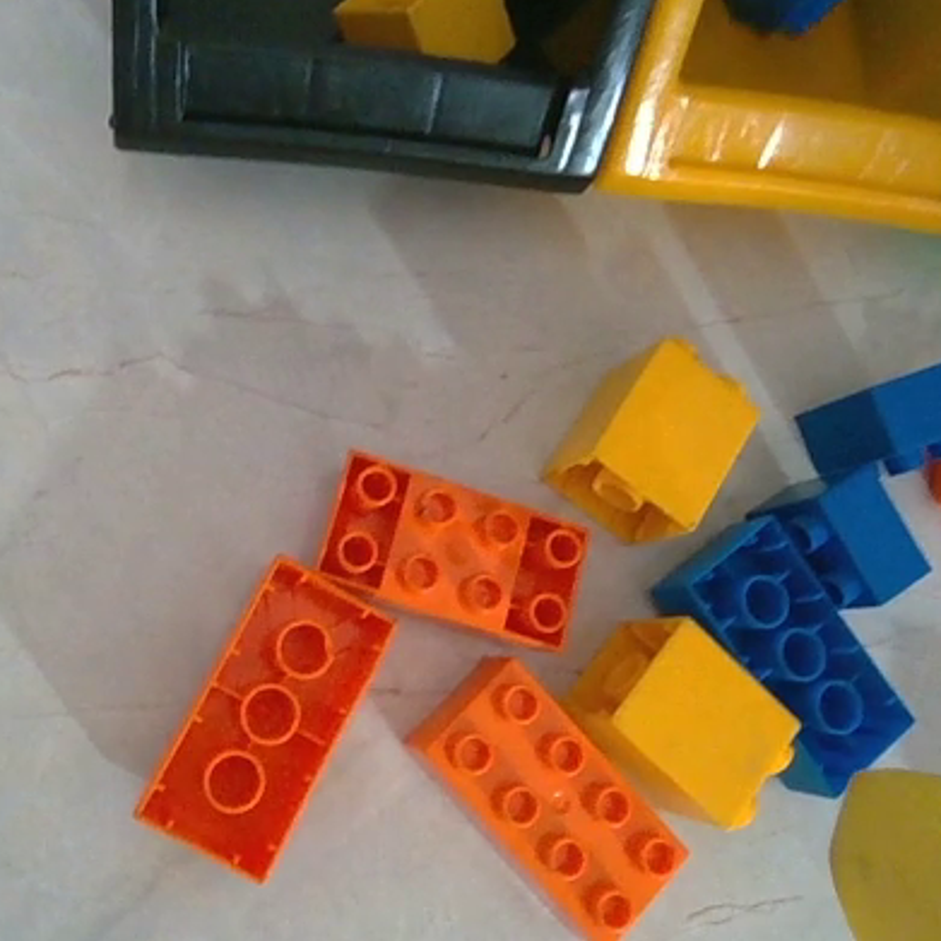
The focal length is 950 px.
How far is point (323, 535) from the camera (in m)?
0.22
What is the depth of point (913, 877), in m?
0.08
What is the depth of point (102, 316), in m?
0.24
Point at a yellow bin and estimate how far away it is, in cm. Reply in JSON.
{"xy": [865, 138], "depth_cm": 24.6}
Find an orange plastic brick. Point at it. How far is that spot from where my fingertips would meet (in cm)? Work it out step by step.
Where the fingertips would meet: at (360, 825), depth ≈ 9.3 cm
Orange plastic brick: at (229, 790), depth ≈ 20.4 cm
Forward = object depth - fingertip depth = 20.4 - 9.3 = 11.1 cm
Right of the fingertips ≈ -2.7 cm
Down from the fingertips ≈ 3.5 cm
Total distance = sqrt(forward^2 + right^2 + down^2) = sqrt(11.1^2 + (-2.7)^2 + 3.5^2) = 11.9 cm
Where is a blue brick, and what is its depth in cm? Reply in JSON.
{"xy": [747, 586], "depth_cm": 23.6}
